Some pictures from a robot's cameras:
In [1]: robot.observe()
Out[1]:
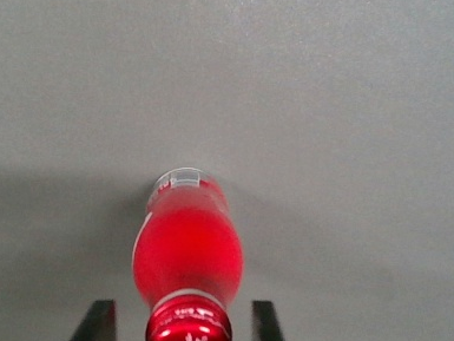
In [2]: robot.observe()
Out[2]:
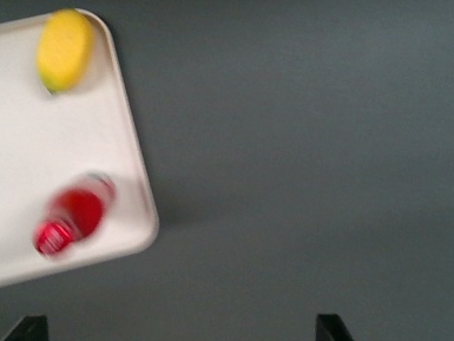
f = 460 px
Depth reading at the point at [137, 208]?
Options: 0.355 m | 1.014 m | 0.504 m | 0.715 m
0.504 m
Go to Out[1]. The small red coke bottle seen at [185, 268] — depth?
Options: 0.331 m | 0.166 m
0.166 m
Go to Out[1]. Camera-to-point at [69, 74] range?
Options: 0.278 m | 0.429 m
0.278 m
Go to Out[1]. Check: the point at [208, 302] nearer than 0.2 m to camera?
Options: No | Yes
Yes
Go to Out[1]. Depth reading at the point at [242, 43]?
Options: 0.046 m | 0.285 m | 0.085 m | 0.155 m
0.285 m
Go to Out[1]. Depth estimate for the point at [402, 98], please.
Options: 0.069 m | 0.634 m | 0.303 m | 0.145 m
0.303 m
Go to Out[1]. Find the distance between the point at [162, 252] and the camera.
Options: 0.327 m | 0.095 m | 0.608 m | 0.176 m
0.176 m
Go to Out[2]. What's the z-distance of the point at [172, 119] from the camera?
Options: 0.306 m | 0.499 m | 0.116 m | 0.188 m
0.499 m
